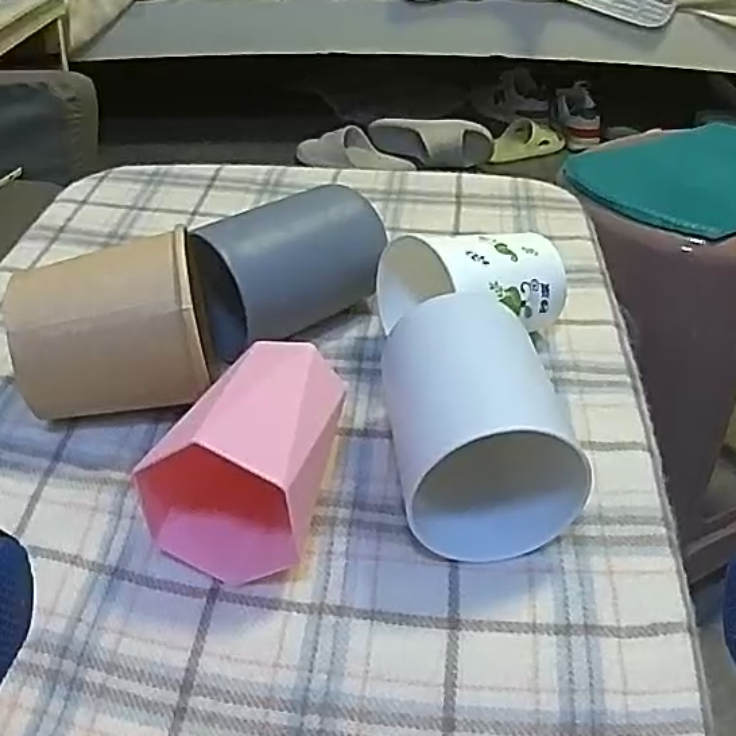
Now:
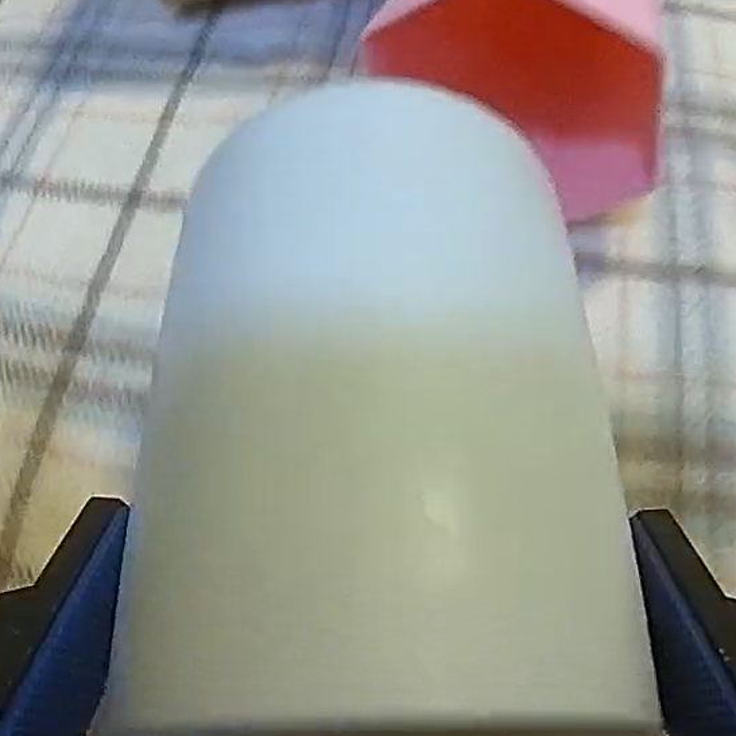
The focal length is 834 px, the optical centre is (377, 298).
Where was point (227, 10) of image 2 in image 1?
[79, 426]
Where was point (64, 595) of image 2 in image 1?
on the gripper
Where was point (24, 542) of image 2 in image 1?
out of view
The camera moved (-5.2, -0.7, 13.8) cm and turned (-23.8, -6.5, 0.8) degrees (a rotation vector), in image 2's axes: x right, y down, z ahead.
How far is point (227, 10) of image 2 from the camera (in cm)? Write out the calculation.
In image 1: (79, 426)
Lens distortion: too large to triangulate
Depth ≈ 25.0 cm
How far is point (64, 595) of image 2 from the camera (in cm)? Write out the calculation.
In image 1: it moves with the camera, so can't triangulate
Depth ≈ 8.7 cm
